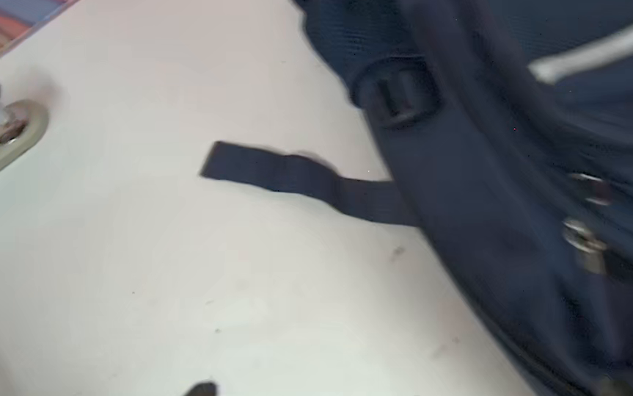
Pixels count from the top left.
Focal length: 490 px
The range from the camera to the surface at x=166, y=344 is 31.8 cm.
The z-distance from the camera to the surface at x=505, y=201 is 21.0 cm.
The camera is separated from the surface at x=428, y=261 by 29.2 cm.
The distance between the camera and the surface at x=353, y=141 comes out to 32.9 cm.
